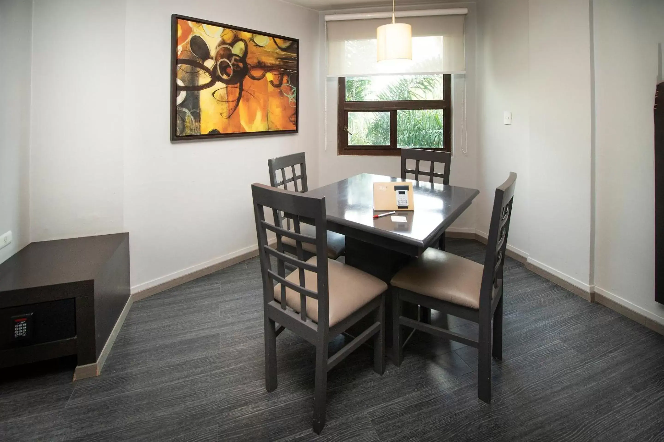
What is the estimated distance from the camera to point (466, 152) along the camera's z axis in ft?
13.2

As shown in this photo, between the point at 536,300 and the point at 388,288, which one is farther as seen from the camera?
the point at 536,300

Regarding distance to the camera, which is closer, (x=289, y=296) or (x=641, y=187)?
(x=289, y=296)

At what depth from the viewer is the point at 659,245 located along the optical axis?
212cm

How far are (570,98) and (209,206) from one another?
2.80 meters

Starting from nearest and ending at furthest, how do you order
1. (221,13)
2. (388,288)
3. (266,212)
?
(388,288) < (221,13) < (266,212)

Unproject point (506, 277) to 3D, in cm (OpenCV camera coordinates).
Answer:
(138, 45, 307)

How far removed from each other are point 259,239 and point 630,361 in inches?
77.5

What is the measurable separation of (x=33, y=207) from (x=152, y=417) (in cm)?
151

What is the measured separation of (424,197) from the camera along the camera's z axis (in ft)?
7.66

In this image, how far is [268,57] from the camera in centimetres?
346

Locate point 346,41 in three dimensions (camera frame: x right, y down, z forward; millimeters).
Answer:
(149, -1833, 3971)

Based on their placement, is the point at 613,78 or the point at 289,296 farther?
the point at 613,78

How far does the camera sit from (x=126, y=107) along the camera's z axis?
8.44 ft

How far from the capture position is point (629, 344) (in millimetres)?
2135

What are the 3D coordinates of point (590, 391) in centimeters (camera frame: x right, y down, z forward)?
(118, 78, 178)

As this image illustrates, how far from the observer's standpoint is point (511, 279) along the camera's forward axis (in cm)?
304

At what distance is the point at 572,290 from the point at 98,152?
11.0 feet

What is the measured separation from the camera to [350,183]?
272 centimetres

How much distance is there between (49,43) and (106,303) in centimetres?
153

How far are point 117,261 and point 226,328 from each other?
2.52 ft

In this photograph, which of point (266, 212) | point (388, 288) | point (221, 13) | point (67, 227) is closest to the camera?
point (388, 288)

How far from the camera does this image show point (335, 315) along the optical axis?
1593 mm
